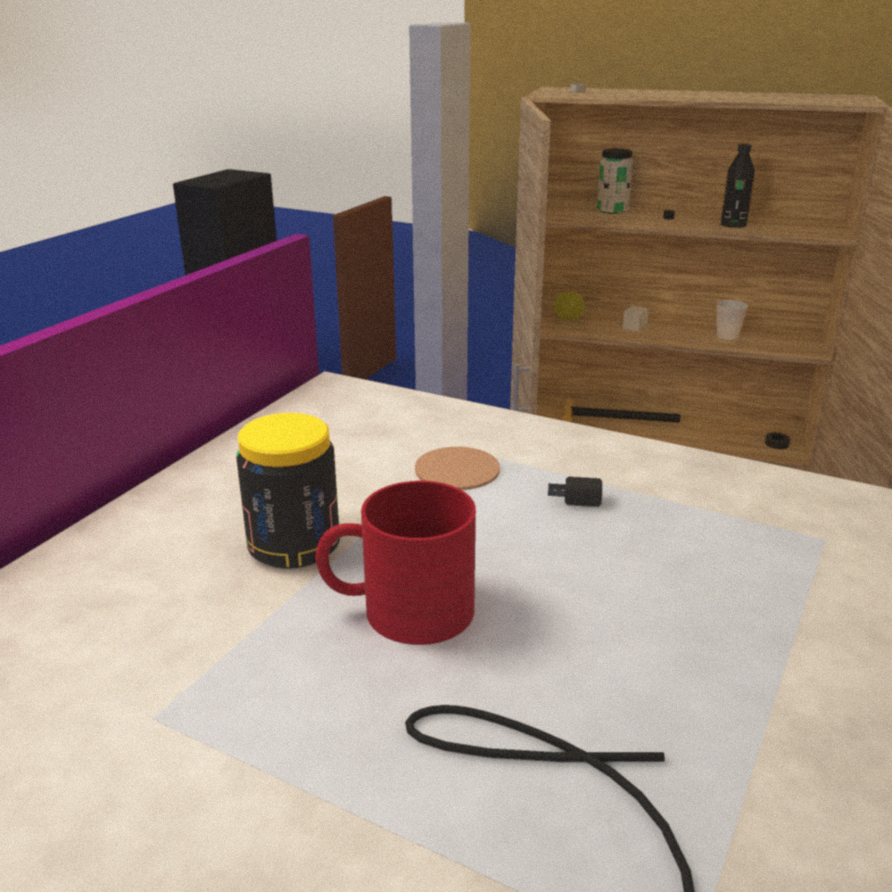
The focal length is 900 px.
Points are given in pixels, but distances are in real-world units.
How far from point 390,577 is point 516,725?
5.53 inches

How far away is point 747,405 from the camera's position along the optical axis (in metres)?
2.491

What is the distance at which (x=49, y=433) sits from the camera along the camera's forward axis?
821 mm

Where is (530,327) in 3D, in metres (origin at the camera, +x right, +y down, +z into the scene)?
(0.185, -0.260, 1.984)

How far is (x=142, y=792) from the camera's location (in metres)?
0.567

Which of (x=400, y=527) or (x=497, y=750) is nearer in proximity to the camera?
(x=497, y=750)

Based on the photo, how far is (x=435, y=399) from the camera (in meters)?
1.099

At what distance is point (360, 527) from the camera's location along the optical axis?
688 mm

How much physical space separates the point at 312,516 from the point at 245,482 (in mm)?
63

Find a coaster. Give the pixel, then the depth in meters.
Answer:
[458,466], 0.936 meters

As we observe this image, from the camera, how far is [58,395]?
0.821 m

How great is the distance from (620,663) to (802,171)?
188.2 cm

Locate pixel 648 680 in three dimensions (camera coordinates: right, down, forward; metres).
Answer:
(0.147, 0.170, 0.656)

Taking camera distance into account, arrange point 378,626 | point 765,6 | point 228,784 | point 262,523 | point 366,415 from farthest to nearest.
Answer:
point 765,6 > point 366,415 > point 262,523 > point 378,626 > point 228,784

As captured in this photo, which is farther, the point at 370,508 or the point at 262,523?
the point at 262,523

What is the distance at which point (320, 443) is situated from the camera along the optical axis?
0.746 m

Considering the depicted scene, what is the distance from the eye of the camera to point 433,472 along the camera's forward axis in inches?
36.47

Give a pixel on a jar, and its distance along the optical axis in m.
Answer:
[286,488], 0.739 m

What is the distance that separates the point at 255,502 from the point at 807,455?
1923 millimetres
